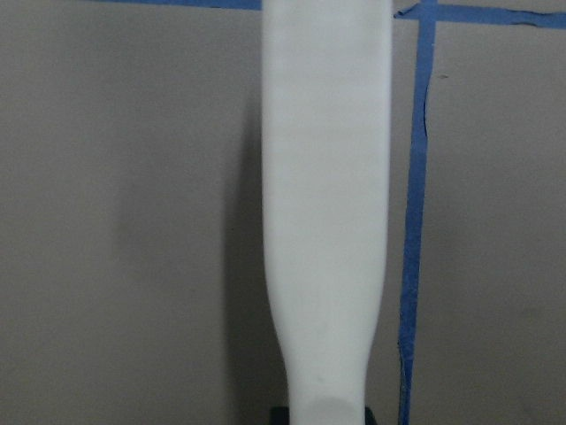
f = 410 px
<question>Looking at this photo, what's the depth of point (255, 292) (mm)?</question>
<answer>243</answer>
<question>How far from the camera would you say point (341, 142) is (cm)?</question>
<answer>11.5</answer>
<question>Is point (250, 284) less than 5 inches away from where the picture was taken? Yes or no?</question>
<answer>No</answer>
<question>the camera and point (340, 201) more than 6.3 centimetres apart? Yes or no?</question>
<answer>Yes</answer>
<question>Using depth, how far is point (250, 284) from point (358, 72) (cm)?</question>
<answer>15.8</answer>
